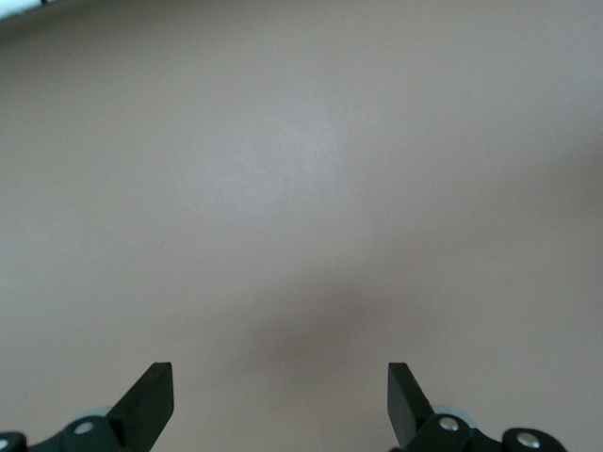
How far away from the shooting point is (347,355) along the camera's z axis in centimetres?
51.3

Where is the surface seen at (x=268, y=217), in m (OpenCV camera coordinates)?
(-0.048, -0.018, 0.500)

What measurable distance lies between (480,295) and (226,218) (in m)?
0.370

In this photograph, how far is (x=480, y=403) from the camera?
52.0 cm

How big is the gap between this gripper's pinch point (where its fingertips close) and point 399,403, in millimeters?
56

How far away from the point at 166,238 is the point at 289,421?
311 mm

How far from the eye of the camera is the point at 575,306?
1.683 ft

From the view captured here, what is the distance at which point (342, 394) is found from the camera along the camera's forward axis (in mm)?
516

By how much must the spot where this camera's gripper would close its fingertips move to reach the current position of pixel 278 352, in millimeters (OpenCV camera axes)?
(-26, 110, 348)

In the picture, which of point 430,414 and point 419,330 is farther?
point 419,330

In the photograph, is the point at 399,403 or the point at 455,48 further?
the point at 455,48

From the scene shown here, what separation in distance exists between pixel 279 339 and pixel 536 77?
0.504 m

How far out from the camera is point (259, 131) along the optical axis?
0.493 metres

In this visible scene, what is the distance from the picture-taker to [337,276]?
1.660 ft

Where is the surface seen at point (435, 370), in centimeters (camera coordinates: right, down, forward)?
(18.7, 20.0, 51.6)

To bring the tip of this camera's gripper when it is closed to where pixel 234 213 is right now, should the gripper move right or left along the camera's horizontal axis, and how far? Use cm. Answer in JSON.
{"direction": "left", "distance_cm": 8.6}

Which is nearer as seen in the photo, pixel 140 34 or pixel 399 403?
pixel 399 403

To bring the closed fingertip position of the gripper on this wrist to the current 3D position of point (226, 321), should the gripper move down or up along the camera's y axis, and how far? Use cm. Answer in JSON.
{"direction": "down", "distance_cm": 6.5}

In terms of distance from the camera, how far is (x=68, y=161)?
0.492 metres

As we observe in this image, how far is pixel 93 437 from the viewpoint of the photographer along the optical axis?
9.9cm

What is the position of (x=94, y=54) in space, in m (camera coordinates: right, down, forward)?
(-0.280, -0.235, 0.484)

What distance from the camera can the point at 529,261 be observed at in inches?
20.01

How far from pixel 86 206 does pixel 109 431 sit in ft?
1.549

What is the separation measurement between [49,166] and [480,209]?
0.593 m

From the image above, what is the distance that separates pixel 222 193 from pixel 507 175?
0.392 metres
